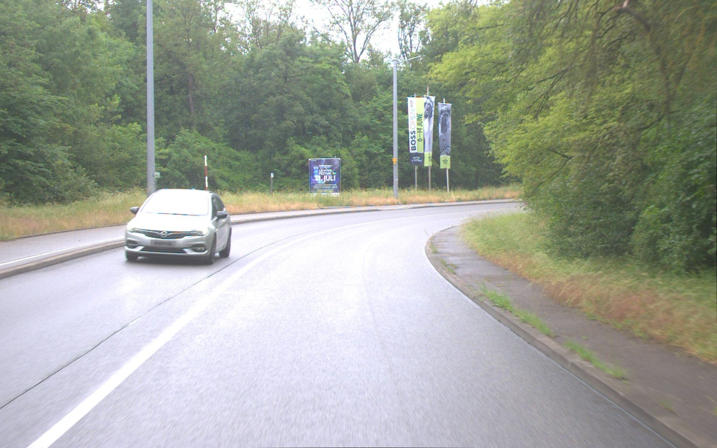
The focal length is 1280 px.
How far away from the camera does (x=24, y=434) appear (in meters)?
8.04

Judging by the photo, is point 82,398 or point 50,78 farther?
point 50,78

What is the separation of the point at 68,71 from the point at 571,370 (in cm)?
4317

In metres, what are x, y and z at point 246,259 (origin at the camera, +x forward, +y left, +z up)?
(27.22, 2.34, -0.84)

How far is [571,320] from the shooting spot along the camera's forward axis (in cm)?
1554

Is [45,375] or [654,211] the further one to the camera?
[654,211]

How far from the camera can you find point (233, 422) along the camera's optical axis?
8.72 m

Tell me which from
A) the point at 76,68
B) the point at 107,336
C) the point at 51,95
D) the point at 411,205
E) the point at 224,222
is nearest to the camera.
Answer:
the point at 107,336

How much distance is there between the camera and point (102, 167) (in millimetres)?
50903

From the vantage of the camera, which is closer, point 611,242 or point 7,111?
point 611,242

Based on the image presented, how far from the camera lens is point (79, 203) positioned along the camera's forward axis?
44.1 meters

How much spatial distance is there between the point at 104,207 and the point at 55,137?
16.6 ft

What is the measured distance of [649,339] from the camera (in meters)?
13.3

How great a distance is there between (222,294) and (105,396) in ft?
29.5

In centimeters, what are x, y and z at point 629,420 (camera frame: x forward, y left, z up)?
(915, -195, -143)

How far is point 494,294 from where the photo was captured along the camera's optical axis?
63.9 feet

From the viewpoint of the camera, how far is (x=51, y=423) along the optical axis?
8.52 meters

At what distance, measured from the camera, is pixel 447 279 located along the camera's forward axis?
2466 centimetres

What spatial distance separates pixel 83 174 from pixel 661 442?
43019 mm

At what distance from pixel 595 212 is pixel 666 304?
44.7ft

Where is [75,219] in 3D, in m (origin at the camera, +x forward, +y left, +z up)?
(37.79, 8.29, 0.01)

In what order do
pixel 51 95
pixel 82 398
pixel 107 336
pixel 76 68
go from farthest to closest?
pixel 76 68 > pixel 51 95 > pixel 107 336 > pixel 82 398

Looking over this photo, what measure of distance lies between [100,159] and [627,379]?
4262 centimetres
